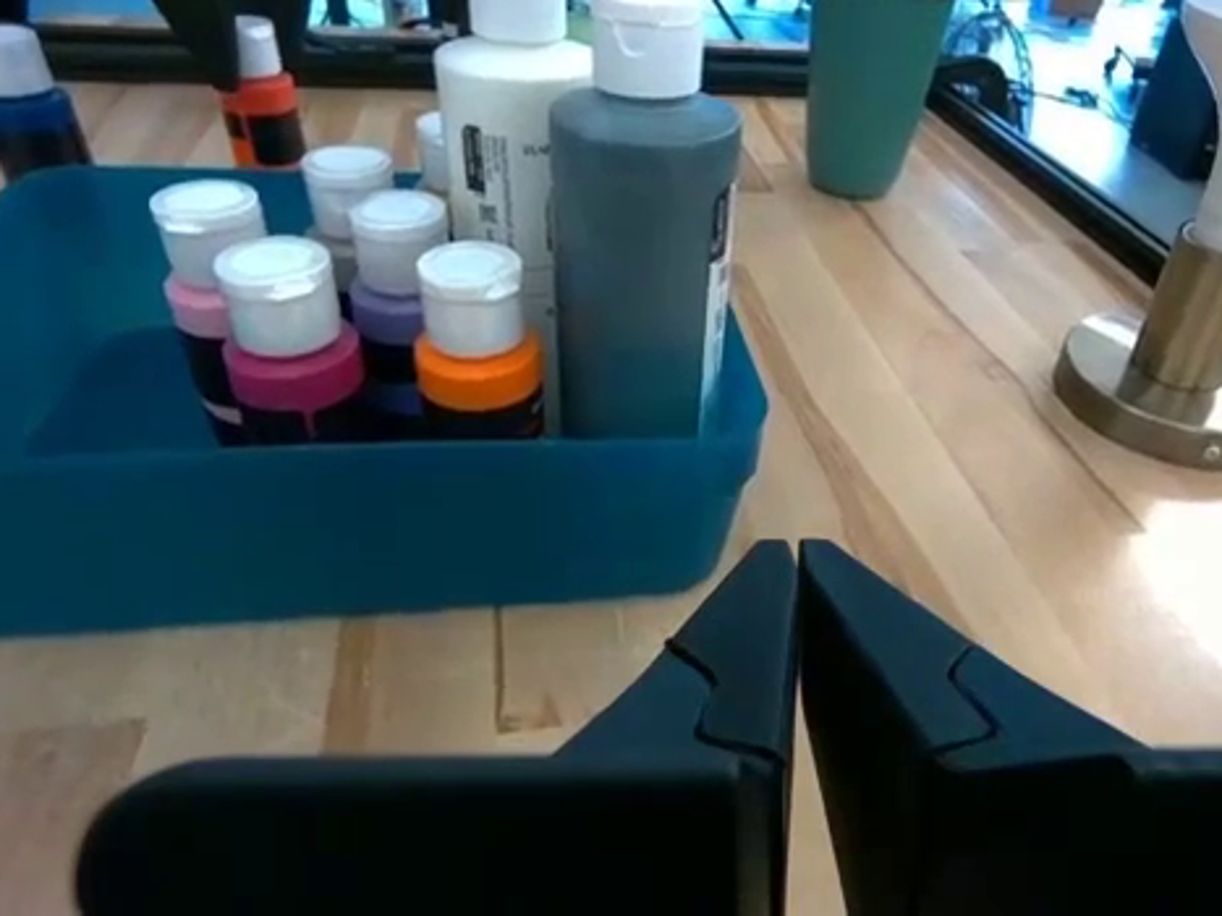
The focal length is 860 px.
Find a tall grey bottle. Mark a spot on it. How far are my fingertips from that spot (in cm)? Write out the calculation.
Where the fingertips would meet: pixel (811, 587), depth ≈ 10.9 cm
Tall grey bottle: pixel (645, 140), depth ≈ 20.3 cm
Forward = object depth - fingertip depth = 20.3 - 10.9 = 9.4 cm
Right of the fingertips ≈ -3.1 cm
Down from the fingertips ≈ -9.0 cm
Straight-line distance = √(forward² + right² + down²) = √(9.4² + (-3.1)² + (-9.0)²) = 13.4 cm
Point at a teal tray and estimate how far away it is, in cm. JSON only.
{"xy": [87, 524], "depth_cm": 20.8}
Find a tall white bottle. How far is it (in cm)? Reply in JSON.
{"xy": [506, 69], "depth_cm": 23.3}
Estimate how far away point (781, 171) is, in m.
0.58
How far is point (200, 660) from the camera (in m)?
0.23
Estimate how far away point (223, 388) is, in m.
0.25
